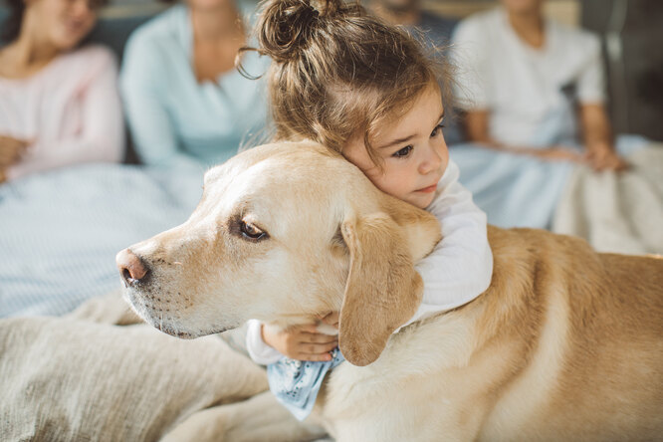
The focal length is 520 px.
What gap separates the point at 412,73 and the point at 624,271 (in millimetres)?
749

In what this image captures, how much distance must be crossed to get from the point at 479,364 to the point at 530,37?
3358mm

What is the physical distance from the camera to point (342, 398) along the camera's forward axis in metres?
1.22

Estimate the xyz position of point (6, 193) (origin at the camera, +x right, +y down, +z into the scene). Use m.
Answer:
(-1.69, -0.14, 2.68)

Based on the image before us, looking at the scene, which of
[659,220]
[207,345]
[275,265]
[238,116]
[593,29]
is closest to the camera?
[275,265]

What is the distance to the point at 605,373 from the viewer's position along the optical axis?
1197mm

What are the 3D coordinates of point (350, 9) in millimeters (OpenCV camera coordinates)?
(57, -623, 1518)

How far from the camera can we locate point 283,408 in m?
1.53

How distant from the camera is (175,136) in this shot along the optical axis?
11.1 feet

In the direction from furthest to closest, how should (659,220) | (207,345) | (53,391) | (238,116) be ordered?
1. (238,116)
2. (659,220)
3. (207,345)
4. (53,391)

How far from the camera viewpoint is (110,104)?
325 cm

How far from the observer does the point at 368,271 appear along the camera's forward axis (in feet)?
3.44

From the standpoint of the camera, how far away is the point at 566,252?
1341mm

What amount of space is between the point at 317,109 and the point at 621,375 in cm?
99

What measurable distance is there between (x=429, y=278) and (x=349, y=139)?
421 millimetres

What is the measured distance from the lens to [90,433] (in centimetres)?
132

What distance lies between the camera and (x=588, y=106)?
3.70 meters

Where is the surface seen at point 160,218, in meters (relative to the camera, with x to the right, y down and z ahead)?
(-0.79, -0.01, 2.37)

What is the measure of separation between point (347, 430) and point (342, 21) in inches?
41.7

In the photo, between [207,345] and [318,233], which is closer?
[318,233]

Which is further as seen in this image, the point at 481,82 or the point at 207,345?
the point at 481,82

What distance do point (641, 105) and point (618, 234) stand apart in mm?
2783

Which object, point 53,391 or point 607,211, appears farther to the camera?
point 607,211
